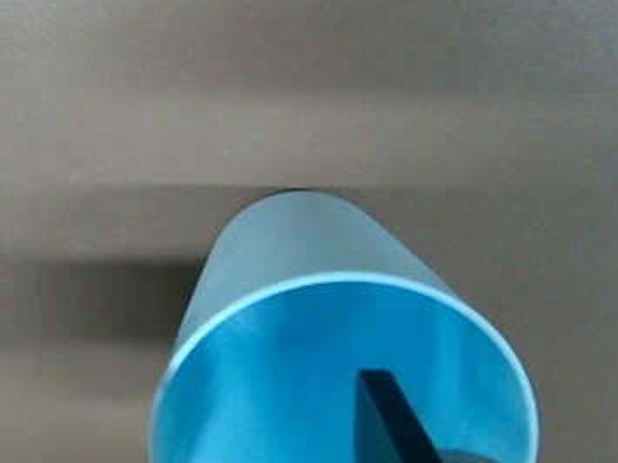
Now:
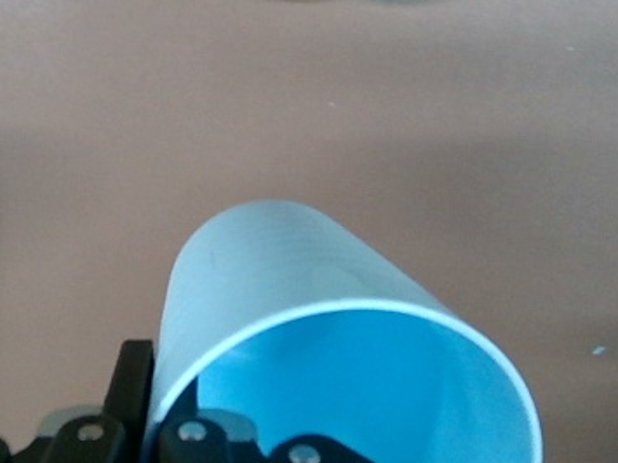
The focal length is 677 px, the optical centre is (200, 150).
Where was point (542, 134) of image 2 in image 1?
out of view
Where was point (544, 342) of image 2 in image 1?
out of view
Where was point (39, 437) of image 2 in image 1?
on the gripper
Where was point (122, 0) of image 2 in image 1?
out of view
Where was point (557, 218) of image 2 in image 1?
out of view
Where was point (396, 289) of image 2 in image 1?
moved
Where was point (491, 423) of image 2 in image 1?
moved
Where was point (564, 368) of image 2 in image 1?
out of view
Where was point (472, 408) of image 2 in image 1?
moved
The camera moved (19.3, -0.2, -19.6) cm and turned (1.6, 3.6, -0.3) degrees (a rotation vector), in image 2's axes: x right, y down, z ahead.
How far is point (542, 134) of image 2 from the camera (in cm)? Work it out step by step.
Match in image 1: out of view, so can't triangulate
Depth ~ 40.7 cm
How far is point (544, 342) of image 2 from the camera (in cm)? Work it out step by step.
Match in image 1: out of view, so can't triangulate
Depth ~ 43.8 cm
